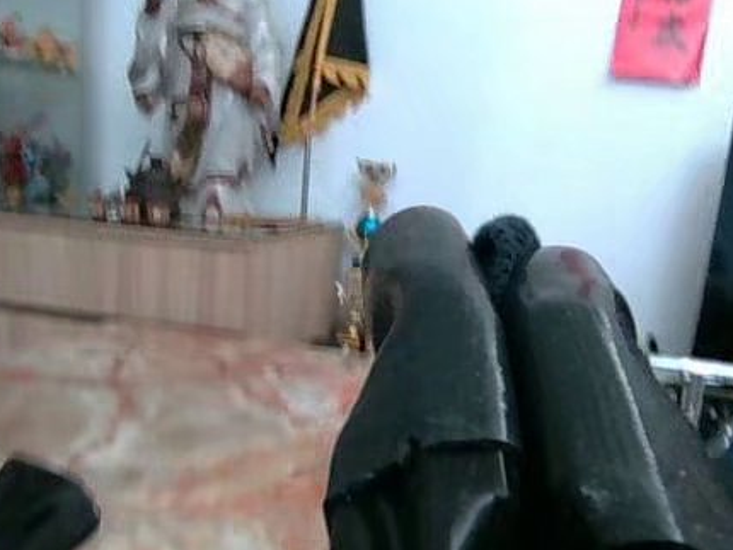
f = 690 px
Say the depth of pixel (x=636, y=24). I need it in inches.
64.5in
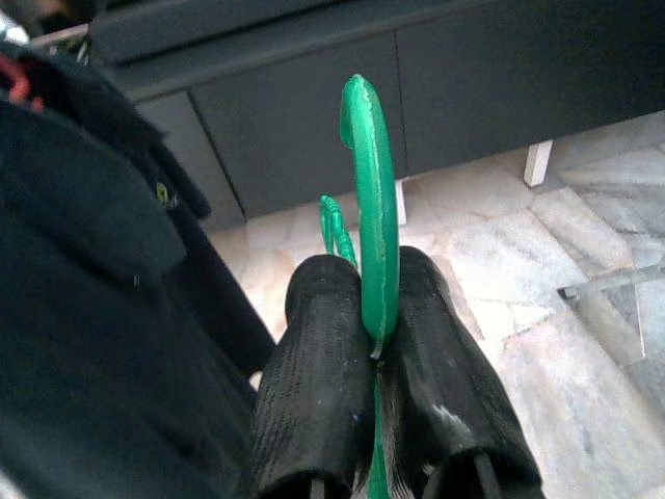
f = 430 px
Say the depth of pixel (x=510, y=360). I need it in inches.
33.5in
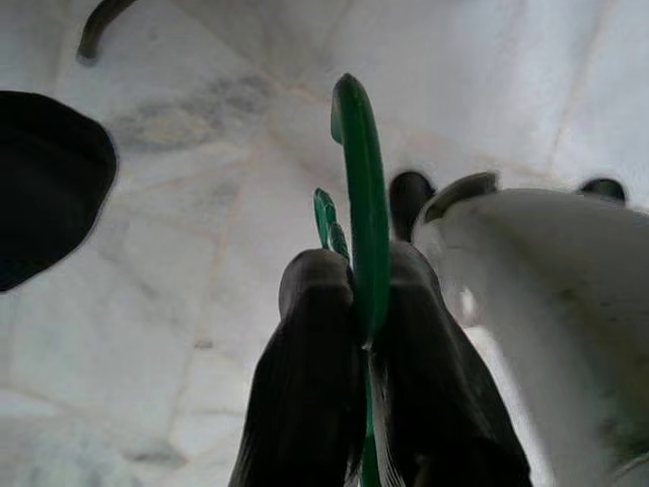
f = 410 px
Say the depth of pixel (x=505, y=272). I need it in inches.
6.4in
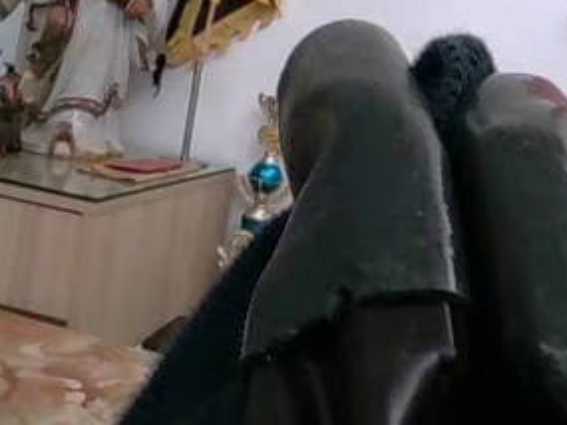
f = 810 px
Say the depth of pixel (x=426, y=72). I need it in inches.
3.5in
